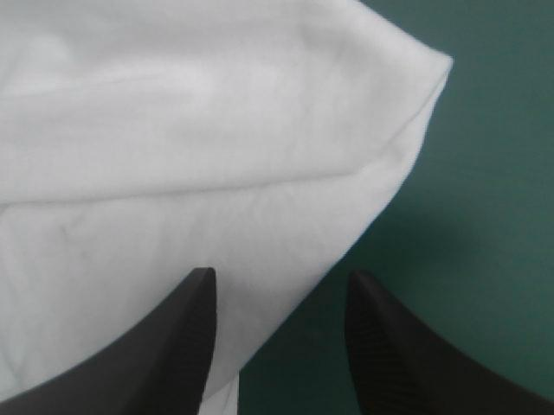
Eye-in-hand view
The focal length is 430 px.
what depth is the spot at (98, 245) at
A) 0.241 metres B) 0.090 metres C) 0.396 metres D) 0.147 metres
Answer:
D) 0.147 metres
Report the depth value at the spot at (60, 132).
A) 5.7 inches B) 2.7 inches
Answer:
A) 5.7 inches
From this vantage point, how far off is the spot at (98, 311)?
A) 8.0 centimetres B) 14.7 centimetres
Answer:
B) 14.7 centimetres
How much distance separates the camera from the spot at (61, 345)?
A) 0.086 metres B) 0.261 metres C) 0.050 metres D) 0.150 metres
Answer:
D) 0.150 metres
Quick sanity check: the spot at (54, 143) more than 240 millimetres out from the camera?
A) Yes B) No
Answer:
B) No
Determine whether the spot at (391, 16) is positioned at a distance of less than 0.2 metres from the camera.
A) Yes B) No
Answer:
A) Yes
